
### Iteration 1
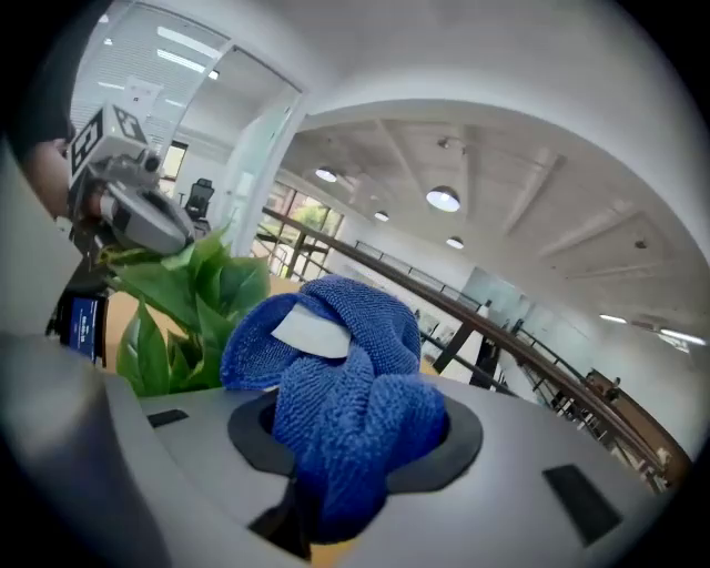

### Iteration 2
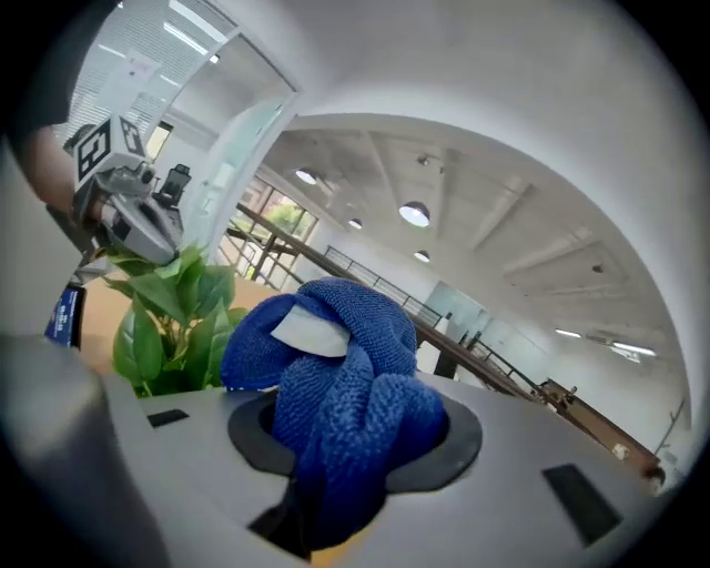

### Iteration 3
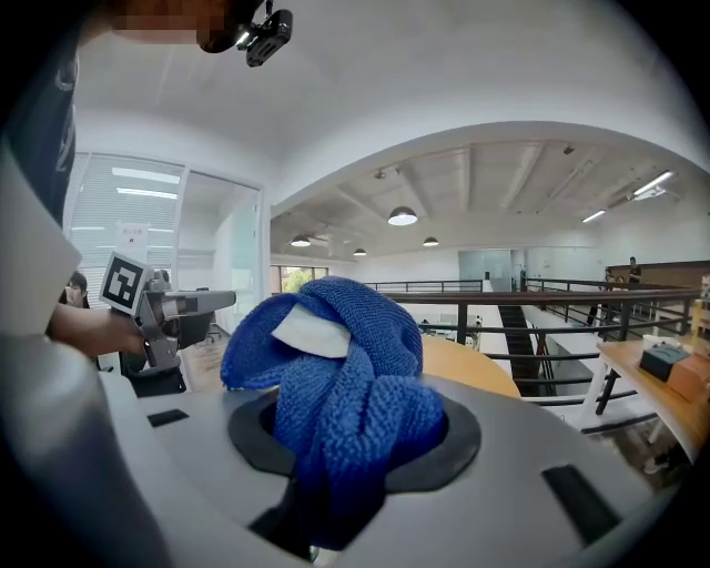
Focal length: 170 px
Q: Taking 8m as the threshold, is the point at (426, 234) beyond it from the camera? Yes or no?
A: No
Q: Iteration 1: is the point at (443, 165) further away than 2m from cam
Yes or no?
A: Yes
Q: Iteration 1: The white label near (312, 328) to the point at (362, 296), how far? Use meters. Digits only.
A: 0.03
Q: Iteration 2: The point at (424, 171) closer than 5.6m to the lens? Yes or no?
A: Yes
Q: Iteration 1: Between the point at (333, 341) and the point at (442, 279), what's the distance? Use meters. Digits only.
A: 6.12
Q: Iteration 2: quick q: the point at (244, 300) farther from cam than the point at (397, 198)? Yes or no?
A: No
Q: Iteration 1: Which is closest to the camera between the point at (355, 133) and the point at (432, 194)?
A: point at (432, 194)
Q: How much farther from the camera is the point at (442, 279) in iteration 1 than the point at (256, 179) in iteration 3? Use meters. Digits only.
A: 3.71
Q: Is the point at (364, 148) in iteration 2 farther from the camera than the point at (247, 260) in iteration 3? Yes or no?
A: Yes
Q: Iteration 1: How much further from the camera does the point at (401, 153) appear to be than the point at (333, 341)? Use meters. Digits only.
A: 3.12
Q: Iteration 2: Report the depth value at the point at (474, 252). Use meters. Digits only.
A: 5.07
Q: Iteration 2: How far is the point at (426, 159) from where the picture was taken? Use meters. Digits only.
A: 2.01
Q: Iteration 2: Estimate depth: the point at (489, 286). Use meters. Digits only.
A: 4.87
